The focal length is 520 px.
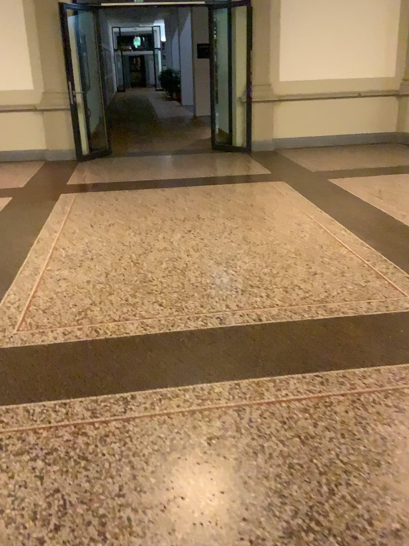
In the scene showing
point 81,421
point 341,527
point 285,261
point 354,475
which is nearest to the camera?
point 341,527

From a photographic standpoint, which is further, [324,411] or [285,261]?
[285,261]

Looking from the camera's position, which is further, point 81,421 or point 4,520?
point 81,421

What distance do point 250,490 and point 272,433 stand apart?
313 millimetres

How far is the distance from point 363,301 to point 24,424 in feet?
6.74

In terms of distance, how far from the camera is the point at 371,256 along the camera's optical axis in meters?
3.91

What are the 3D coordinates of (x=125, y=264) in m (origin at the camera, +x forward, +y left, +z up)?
(3.92, 0.59, 0.07)

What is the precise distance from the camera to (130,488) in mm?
1891

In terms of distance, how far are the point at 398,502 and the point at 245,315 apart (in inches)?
57.7

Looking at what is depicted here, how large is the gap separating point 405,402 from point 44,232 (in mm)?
3446

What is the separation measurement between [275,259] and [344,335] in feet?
3.90

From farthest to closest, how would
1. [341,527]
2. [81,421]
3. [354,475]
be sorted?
[81,421] > [354,475] > [341,527]

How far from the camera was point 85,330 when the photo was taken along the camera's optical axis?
299 cm

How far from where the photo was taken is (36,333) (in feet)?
9.75

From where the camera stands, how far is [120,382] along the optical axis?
8.18ft

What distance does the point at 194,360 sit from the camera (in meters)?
2.67

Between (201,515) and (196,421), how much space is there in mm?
476

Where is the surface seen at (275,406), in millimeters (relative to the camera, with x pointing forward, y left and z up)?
(2288, -306, -577)

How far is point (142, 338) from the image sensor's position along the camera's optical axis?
114 inches

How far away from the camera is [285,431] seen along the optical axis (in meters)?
2.14

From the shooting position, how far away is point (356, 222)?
4706 millimetres

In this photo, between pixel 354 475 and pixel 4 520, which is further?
pixel 354 475

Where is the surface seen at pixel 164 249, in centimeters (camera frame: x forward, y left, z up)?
(420, 32, 19)
